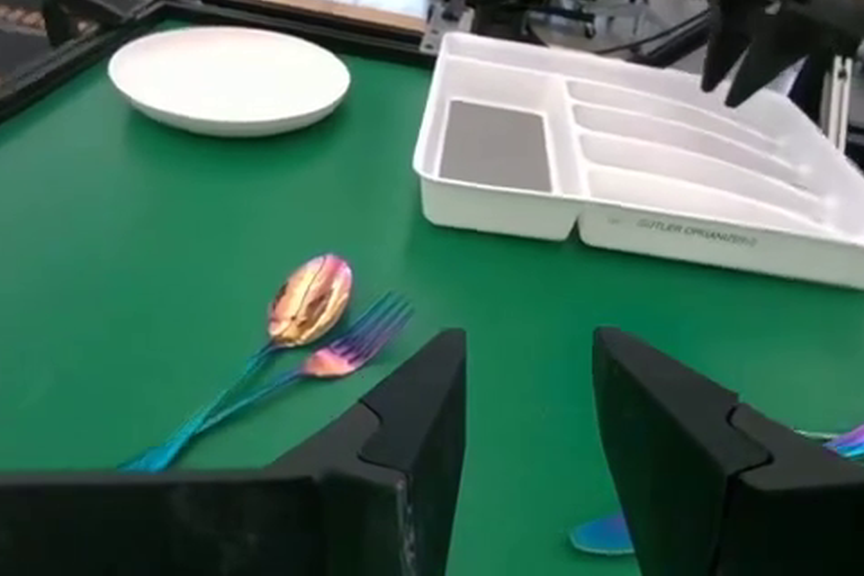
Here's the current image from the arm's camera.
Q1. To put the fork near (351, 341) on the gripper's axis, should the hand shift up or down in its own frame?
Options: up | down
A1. down

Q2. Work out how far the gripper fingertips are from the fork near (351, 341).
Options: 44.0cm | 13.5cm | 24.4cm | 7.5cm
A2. 24.4cm

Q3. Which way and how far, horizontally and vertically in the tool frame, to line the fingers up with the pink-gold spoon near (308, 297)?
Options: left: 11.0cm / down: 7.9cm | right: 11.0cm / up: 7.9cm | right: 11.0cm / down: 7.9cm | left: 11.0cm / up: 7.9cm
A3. left: 11.0cm / down: 7.9cm

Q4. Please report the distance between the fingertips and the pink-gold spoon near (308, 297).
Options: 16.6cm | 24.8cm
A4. 24.8cm

